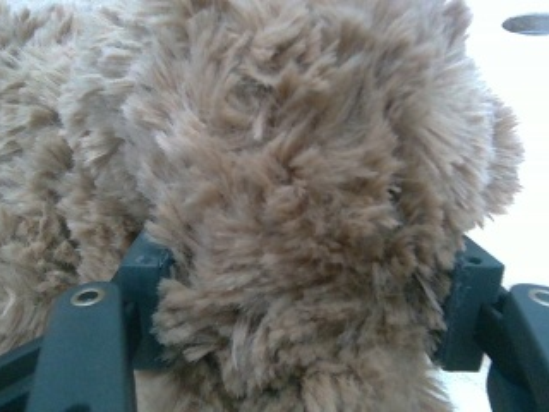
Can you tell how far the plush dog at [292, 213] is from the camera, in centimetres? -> 7.2 centimetres
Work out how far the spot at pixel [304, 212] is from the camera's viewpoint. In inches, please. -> 2.8 inches
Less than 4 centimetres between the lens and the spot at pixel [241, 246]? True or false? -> false
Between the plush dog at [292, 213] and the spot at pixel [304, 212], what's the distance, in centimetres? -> 0.2 centimetres
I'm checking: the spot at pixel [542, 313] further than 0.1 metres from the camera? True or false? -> false
